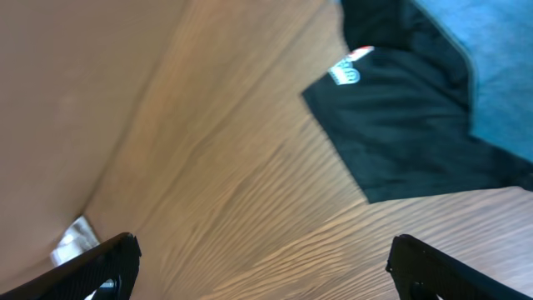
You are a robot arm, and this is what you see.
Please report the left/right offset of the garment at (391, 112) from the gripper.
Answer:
right by 132 millimetres
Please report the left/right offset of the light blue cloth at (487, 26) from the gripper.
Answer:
right by 170 millimetres
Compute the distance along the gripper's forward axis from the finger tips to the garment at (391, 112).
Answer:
approx. 202 millimetres
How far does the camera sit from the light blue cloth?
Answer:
approx. 205 millimetres
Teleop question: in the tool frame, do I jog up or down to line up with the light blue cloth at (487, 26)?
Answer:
up
